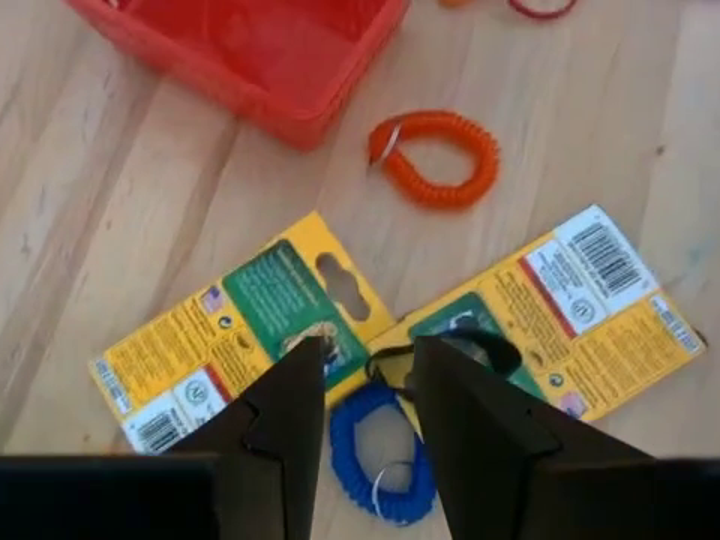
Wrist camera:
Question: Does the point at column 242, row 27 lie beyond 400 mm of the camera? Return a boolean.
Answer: False

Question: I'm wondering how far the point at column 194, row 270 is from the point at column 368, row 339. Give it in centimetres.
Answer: 8.3 cm

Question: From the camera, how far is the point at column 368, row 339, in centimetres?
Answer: 19.7 cm

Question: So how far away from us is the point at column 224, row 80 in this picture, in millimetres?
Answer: 184 mm

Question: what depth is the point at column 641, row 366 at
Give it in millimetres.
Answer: 197 mm

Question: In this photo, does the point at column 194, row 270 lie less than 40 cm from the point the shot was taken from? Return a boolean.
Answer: True

